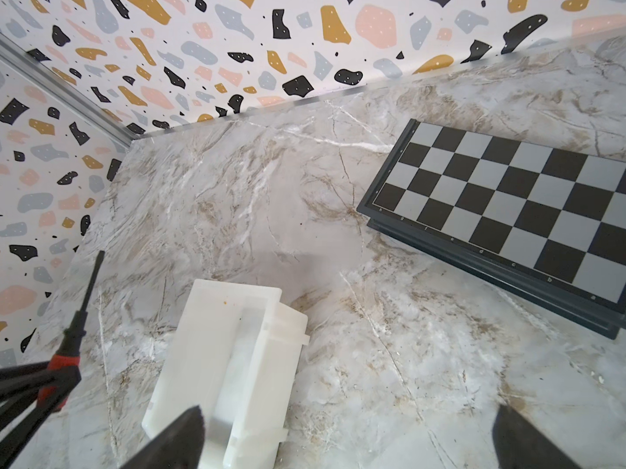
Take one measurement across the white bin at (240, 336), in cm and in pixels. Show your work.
Physical size: about 13.2 cm
Opposite edges: (164, 363), (286, 407)
Size in pixels = sqrt((286 - 164)^2 + (407 - 363)^2) = 130 px
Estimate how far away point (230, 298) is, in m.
0.337
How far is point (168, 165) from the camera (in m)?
0.615
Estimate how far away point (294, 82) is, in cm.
52.1
